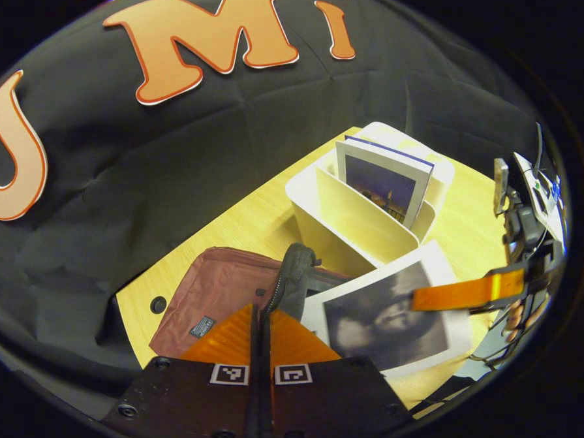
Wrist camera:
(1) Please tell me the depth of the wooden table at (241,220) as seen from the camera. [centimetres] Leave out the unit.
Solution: 55
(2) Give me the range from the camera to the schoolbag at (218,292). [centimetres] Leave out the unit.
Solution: 33
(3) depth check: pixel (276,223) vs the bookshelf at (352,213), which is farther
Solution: pixel (276,223)
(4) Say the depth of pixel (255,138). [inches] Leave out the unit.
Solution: 18
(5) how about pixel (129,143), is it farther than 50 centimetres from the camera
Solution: nope
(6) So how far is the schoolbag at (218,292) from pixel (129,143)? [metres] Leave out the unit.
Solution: 0.34
